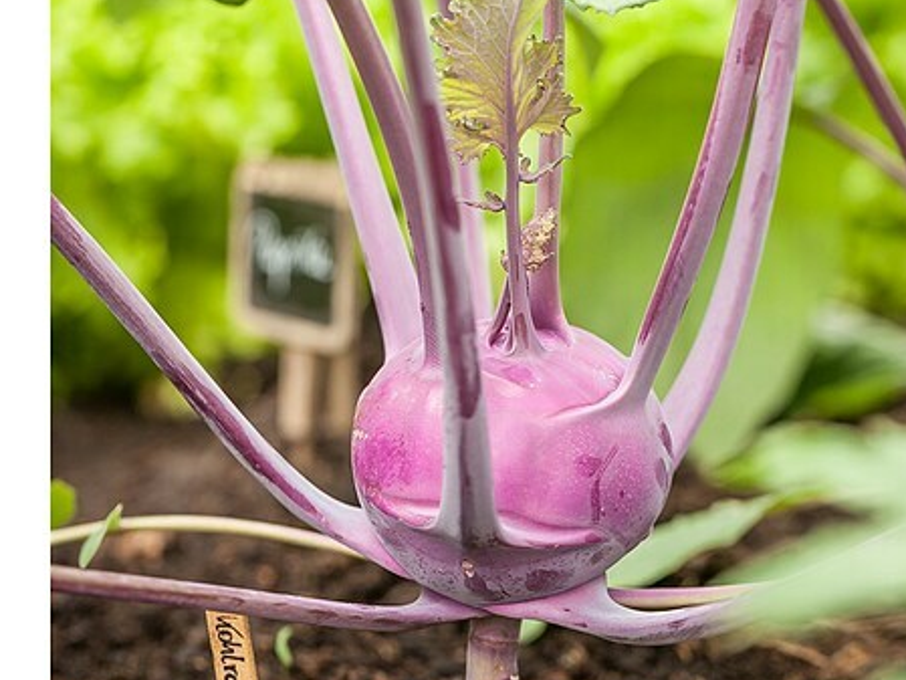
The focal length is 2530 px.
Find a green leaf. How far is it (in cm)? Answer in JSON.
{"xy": [644, 222], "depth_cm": 91.0}
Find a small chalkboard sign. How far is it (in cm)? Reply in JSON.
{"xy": [299, 283], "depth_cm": 108.7}
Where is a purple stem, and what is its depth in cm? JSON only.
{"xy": [434, 192], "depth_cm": 59.3}
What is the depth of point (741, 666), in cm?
88.7
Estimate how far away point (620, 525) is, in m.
0.655
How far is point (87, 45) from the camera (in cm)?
128.0
